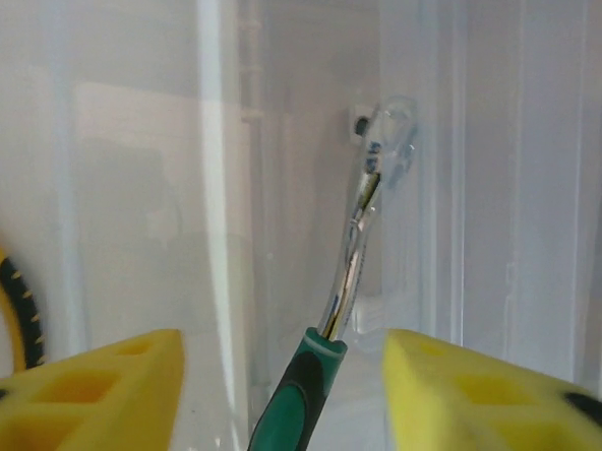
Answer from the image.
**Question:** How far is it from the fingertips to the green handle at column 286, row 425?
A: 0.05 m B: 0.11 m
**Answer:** A

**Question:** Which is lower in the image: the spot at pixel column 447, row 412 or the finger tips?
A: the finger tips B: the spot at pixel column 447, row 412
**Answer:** B

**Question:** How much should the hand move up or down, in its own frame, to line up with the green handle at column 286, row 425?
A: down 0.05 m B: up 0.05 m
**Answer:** A

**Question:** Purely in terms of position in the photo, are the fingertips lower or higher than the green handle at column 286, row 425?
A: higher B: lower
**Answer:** A

